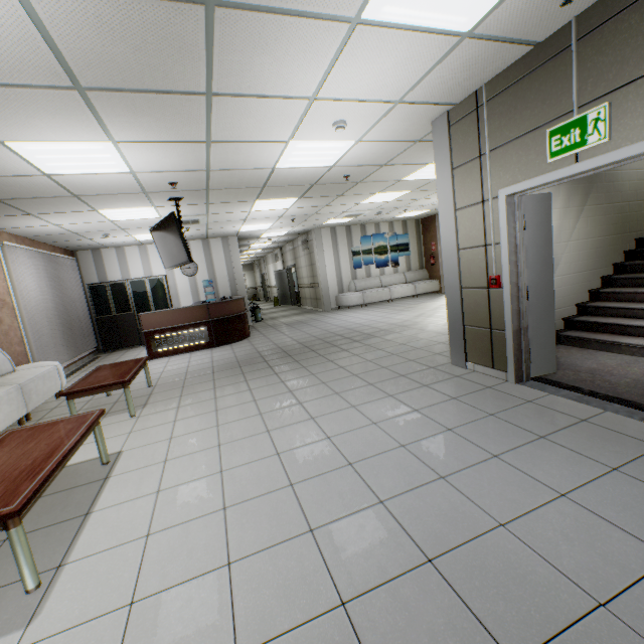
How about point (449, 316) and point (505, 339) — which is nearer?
point (505, 339)

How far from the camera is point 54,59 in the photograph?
2.27 metres

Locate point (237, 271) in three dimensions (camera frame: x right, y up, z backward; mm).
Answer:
(-3074, 1859, -11781)

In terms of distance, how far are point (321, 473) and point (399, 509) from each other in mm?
705

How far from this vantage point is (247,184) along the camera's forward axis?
5.75m

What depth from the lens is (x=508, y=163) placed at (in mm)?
3328

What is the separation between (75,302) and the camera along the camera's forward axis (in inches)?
360

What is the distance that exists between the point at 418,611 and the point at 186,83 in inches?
153

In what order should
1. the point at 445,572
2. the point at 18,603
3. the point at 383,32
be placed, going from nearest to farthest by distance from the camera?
the point at 445,572 → the point at 18,603 → the point at 383,32

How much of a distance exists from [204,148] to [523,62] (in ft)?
11.5

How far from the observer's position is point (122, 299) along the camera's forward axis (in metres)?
10.2

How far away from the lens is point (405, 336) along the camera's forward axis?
682 centimetres

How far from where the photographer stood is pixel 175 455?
318 cm

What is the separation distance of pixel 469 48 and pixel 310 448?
3.80 m

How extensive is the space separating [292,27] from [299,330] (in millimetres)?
7552

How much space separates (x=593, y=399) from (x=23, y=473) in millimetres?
4703

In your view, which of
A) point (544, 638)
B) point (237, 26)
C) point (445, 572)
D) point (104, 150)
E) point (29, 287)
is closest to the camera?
point (544, 638)

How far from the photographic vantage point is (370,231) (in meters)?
13.4

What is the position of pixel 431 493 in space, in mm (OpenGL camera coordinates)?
(738, -1160, -2178)

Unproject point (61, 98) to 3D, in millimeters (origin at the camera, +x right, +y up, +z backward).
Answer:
(-2171, 1869, -2688)

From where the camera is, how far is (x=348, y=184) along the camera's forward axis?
6.72m

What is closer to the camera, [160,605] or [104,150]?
[160,605]

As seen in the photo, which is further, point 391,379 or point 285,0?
point 391,379
